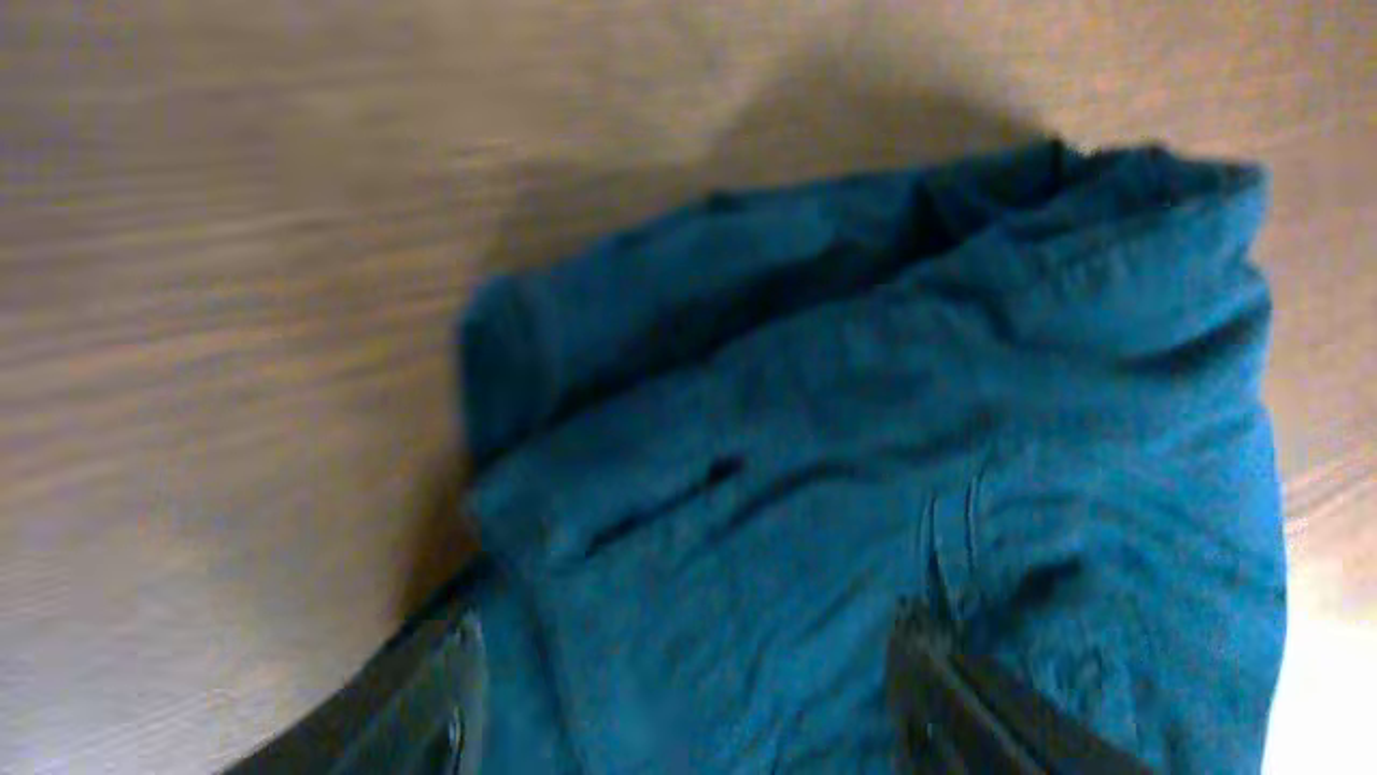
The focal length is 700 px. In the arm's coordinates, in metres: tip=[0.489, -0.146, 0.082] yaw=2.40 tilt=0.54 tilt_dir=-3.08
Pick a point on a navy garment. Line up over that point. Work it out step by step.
Navy garment: pixel (876, 388)
Spot straight below the gripper: (562, 506)
Offset right in the picture ~ 0.089 m
Offset up in the picture ~ 0.026 m
Picture right, in the arm's axes = (cos(yaw), sin(yaw)) = (cos(2.40), sin(2.40)) = (-0.737, 0.675)
Picture up, in the arm's axes = (-sin(yaw), cos(yaw)) = (-0.675, -0.737)
Move = offset right * picture right + offset up * picture up = 0.089 * (-0.737, 0.675) + 0.026 * (-0.675, -0.737) = (-0.083, 0.041) m
Target = tip + move = (0.489, -0.146) + (-0.083, 0.041) = (0.406, -0.105) m
Length of the move = sqrt((-0.083)**2 + 0.041**2) = 0.093 m
Lined up before moving (within 0.02 m)? 0.093 >= 0.02, so no
